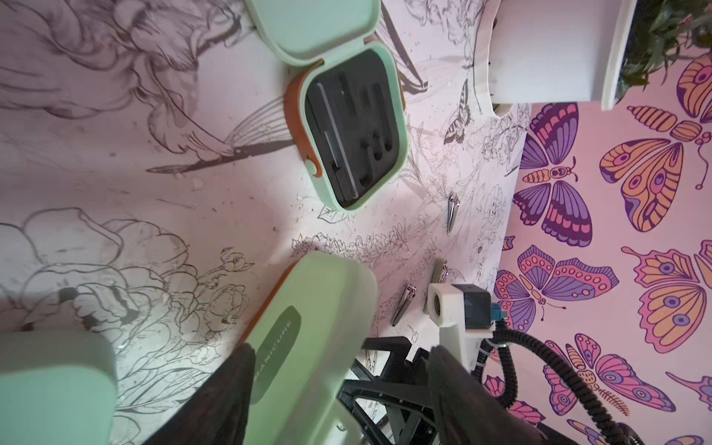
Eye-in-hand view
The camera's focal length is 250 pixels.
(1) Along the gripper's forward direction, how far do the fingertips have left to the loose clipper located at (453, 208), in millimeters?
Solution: 274 millimeters
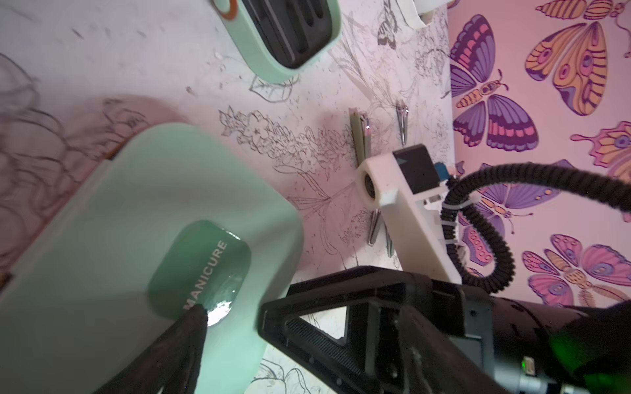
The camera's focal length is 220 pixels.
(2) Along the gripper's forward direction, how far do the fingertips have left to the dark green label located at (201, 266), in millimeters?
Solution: 16 millimeters
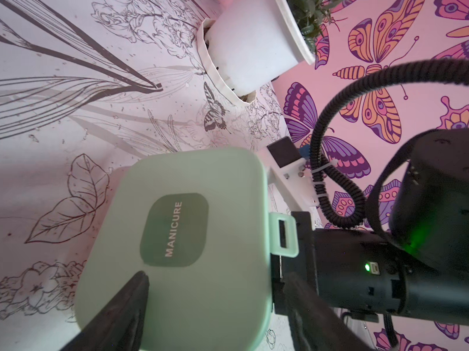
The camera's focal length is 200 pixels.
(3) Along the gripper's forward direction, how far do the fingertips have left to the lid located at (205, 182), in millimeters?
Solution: 46 millimeters
